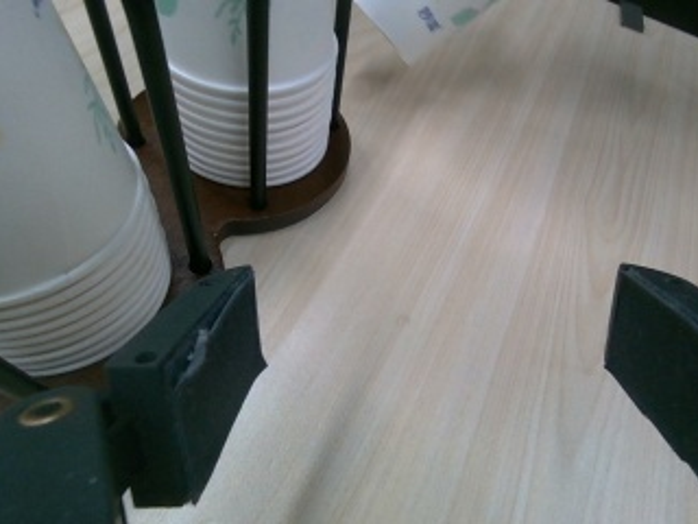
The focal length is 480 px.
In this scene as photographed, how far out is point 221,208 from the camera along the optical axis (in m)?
0.205

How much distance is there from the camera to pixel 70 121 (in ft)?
0.364

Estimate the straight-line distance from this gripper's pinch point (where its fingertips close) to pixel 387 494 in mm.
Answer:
86

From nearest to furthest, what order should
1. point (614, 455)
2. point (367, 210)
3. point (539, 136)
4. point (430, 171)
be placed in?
point (614, 455), point (367, 210), point (430, 171), point (539, 136)

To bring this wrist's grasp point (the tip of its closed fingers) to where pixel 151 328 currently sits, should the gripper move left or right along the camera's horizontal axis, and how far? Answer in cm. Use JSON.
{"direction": "left", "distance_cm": 5.0}

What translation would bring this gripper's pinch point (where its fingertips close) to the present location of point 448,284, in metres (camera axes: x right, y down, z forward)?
(0.026, 0.003, 0.100)

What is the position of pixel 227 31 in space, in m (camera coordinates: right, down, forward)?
(-0.039, -0.074, 0.155)

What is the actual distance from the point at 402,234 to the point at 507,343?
0.069 m

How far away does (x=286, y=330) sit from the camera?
0.190 meters

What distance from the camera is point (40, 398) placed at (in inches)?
2.62

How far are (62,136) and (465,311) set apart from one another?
15.7 cm

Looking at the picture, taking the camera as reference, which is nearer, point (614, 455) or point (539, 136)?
point (614, 455)

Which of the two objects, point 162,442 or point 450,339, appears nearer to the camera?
point 162,442

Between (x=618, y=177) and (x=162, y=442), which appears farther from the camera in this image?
(x=618, y=177)

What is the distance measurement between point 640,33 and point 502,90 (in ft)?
0.604

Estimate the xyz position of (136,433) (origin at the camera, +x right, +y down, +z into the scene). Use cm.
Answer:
(-2.9, 2.4, 6.8)

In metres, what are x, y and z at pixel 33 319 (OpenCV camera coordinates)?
(-0.083, 0.015, 0.132)

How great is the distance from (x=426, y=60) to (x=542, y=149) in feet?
0.327

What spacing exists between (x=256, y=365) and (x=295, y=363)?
0.084 m

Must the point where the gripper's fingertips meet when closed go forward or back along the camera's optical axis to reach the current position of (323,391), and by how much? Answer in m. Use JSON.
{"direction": "forward", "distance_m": 0.065}

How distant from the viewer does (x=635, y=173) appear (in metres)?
0.276

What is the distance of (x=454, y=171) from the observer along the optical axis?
0.836ft

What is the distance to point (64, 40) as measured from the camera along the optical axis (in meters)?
0.108

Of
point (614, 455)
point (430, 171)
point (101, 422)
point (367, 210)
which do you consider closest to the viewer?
point (101, 422)

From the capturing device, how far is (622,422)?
0.184m

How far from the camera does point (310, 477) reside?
0.528 ft

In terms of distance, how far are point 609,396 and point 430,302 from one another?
0.278 ft
